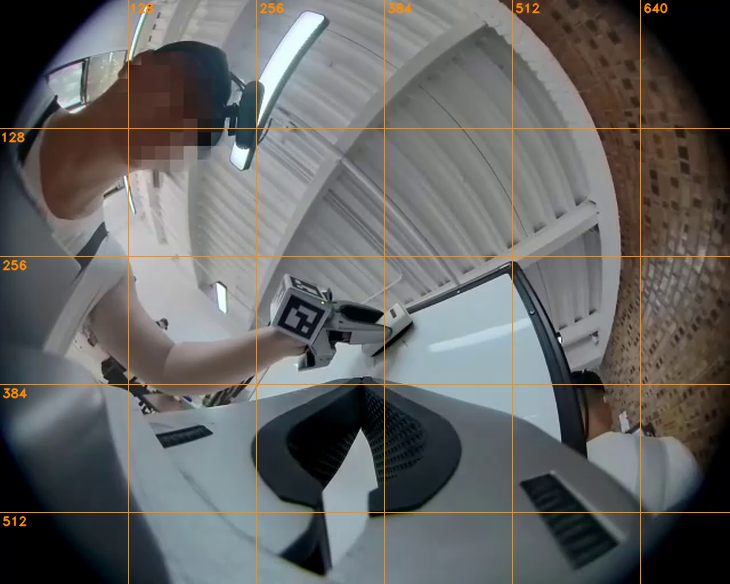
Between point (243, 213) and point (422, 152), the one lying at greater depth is point (243, 213).
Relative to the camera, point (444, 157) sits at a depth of 103.3 cm.
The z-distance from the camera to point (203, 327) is 327.5 cm.
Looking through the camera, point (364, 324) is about 29.7 cm away.
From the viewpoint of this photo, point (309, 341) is 25.2 cm away.
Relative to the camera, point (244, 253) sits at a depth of 241.9 cm.
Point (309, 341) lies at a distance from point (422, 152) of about 147.6 cm.
